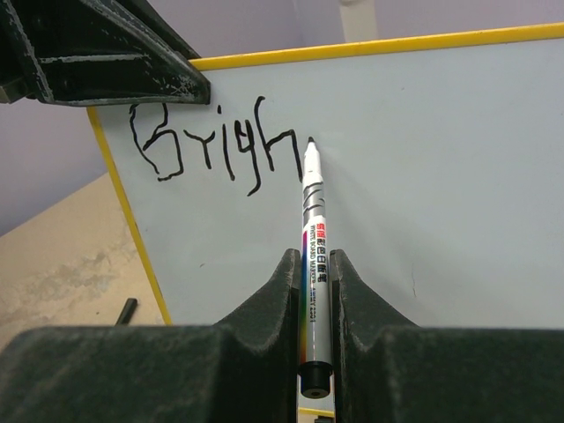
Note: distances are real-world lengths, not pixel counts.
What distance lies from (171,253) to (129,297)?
0.801 ft

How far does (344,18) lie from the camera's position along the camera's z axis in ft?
0.90

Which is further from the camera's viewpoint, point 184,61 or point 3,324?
point 3,324

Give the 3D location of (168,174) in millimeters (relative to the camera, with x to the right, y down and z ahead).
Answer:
(-69, -23, 244)

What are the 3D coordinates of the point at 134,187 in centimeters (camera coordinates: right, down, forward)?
(-9.4, -1.5, 25.6)

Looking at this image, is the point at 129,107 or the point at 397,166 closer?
the point at 397,166

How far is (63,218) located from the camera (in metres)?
0.62

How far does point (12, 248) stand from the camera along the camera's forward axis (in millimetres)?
597

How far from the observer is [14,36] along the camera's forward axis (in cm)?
19.1

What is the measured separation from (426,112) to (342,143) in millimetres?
46

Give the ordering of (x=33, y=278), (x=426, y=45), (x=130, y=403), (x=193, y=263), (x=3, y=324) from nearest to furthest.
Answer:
(x=130, y=403)
(x=426, y=45)
(x=193, y=263)
(x=3, y=324)
(x=33, y=278)

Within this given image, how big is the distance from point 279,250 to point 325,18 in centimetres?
65.6

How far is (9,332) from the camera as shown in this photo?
0.48 m

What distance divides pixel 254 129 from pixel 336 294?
0.421 feet

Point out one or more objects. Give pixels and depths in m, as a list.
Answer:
- marker (314, 256): 0.137 m

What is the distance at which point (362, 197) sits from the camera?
21.3 centimetres

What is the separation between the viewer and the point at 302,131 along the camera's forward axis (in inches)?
8.15

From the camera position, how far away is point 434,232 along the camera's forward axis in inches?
8.24
